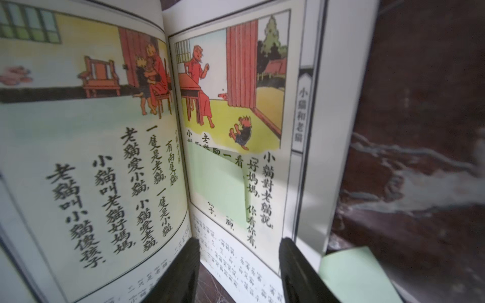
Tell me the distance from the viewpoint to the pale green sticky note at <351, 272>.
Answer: 93 millimetres
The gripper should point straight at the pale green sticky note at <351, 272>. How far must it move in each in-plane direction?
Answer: 61 millimetres right; 10 millimetres down
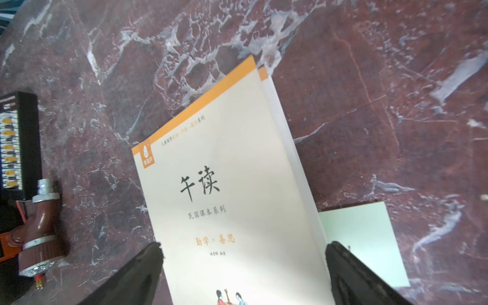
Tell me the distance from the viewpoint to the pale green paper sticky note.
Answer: 119 millimetres
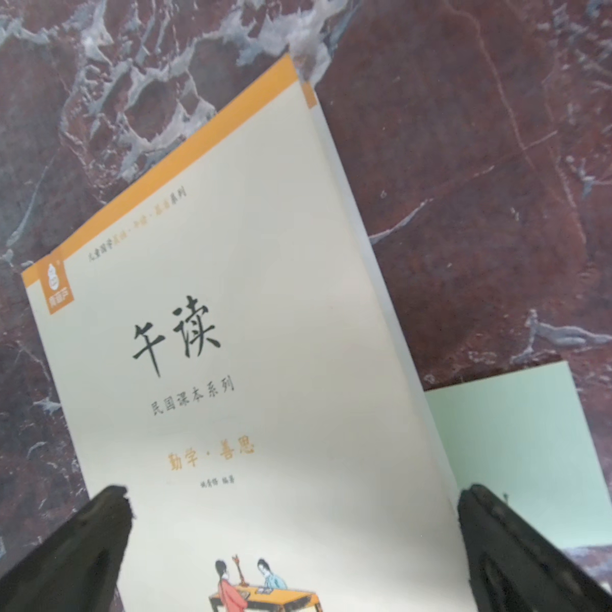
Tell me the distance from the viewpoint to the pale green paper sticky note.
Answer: 109 millimetres
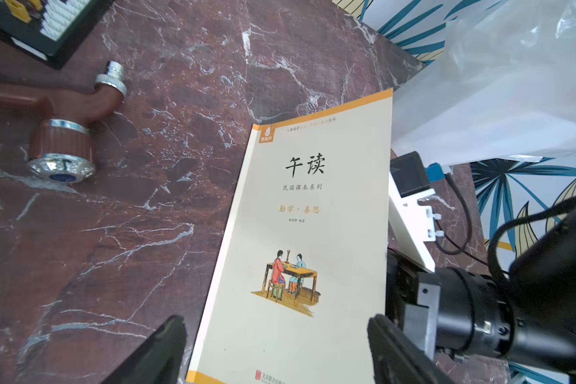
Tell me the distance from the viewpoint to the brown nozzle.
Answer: 157 millimetres
